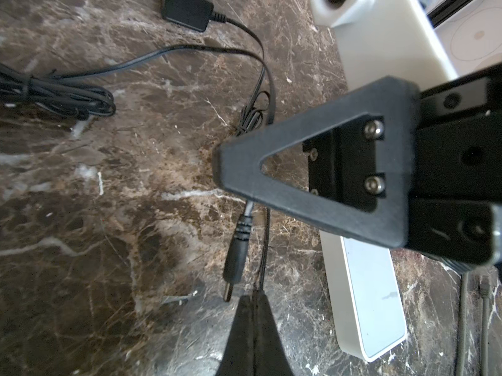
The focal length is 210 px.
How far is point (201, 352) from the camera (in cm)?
12.2
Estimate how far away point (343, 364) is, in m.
0.17
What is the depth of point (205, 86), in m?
0.17
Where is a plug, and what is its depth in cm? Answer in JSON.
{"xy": [190, 13], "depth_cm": 16.3}
